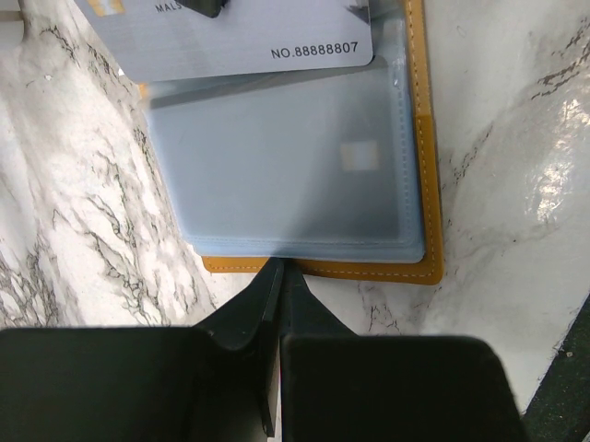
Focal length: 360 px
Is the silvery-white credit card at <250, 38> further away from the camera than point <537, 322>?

No.

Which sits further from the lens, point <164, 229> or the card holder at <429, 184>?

Point <164, 229>.

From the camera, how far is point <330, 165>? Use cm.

Around 11.4cm.

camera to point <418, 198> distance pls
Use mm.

Around 110mm.

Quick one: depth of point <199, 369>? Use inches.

Around 1.6in.

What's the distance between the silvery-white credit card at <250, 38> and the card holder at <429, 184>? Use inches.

Around 2.6in.

